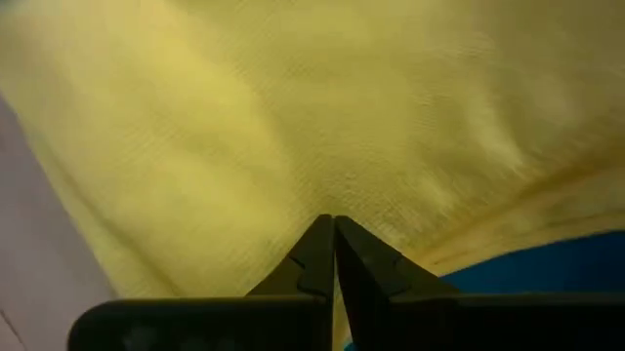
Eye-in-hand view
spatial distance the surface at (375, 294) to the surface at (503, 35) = 5 inches.
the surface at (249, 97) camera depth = 6 inches.
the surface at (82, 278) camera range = 8 inches.
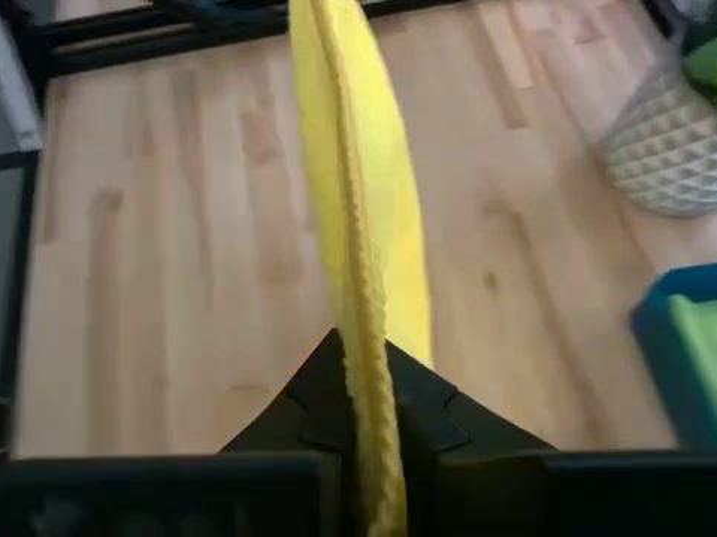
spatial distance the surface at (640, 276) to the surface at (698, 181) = 4 inches.
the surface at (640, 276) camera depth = 18 inches.
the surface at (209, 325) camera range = 18 inches.
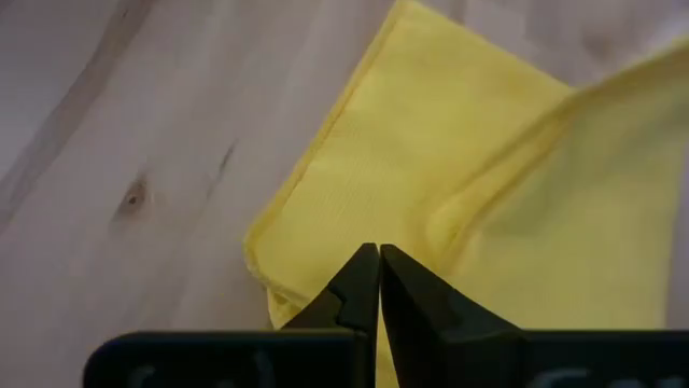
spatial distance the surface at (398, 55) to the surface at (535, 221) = 4 inches.
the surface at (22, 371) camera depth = 5 inches.
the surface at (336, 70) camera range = 7 inches.
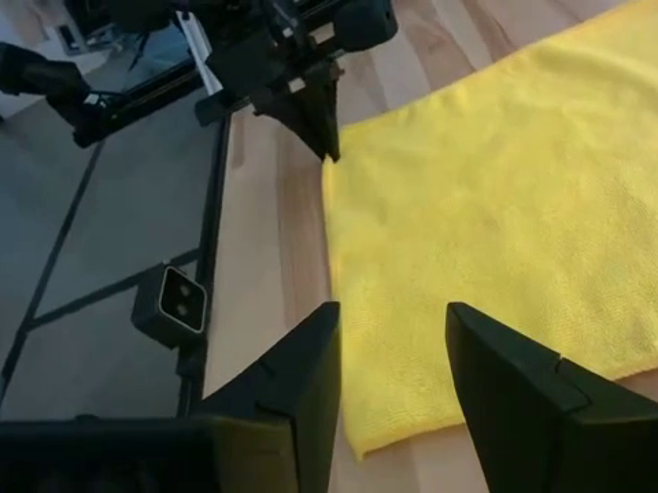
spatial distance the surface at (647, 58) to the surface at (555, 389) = 15 inches.
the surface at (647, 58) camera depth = 13 inches.
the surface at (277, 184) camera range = 17 inches.
